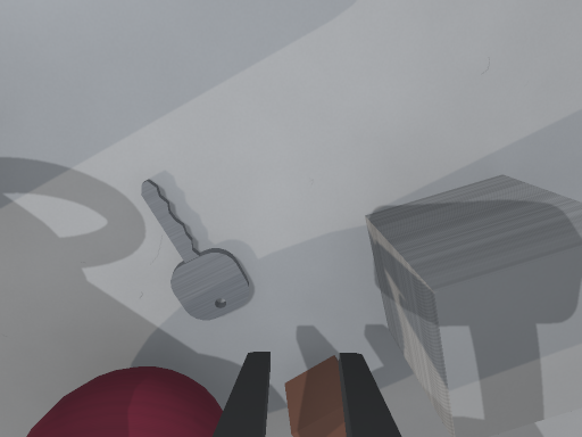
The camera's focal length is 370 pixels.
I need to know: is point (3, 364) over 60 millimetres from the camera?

Yes.

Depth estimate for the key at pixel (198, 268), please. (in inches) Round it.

5 inches.

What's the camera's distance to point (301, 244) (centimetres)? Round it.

Roughly 13 centimetres from the viewpoint.

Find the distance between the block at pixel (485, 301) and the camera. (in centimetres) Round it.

It's 8 centimetres away.

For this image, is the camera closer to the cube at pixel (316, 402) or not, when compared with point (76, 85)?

No.

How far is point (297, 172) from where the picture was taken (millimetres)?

About 122 millimetres.

